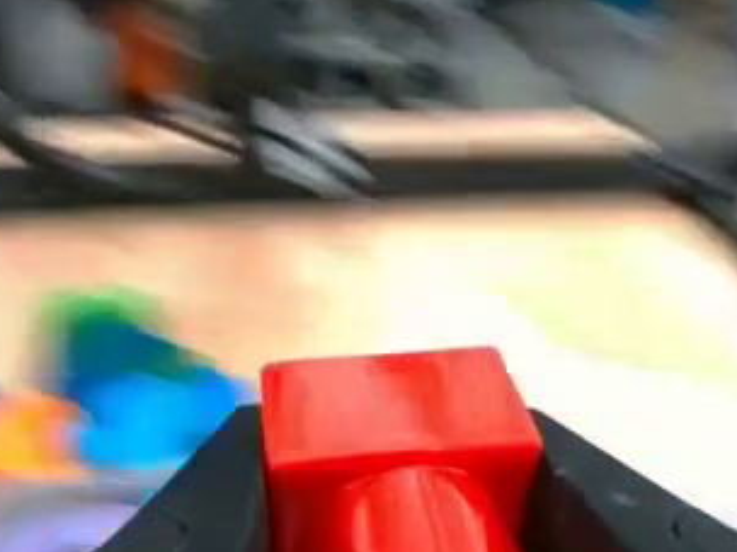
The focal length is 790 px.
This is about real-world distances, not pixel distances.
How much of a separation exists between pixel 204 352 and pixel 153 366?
0.053 m

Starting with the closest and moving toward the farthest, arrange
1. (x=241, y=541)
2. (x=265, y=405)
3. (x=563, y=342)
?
(x=241, y=541)
(x=265, y=405)
(x=563, y=342)

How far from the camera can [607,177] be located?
0.672 meters

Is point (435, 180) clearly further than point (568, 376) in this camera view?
Yes

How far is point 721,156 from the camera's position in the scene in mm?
693

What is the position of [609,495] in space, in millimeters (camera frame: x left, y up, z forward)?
(-24, -22, 79)

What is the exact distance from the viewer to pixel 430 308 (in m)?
0.522

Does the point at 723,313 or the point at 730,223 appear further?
the point at 730,223

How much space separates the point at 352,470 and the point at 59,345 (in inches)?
15.73

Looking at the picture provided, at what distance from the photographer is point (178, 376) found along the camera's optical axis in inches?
16.28

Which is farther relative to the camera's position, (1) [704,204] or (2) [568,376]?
(1) [704,204]

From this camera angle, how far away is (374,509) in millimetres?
79

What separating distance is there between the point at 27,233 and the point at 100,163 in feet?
0.352

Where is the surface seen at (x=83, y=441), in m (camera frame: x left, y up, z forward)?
(0.135, -0.078, 0.358)

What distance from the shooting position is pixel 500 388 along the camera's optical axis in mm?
91

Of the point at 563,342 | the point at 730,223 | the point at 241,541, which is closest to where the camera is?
the point at 241,541

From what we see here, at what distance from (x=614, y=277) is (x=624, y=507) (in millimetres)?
513

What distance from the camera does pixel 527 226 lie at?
2.052 feet

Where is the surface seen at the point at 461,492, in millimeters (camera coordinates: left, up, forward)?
(-10, -23, 82)

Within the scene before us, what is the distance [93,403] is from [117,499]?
12.6 cm

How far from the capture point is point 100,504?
272 millimetres

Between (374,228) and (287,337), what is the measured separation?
0.517ft

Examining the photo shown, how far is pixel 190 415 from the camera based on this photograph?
14.77 inches
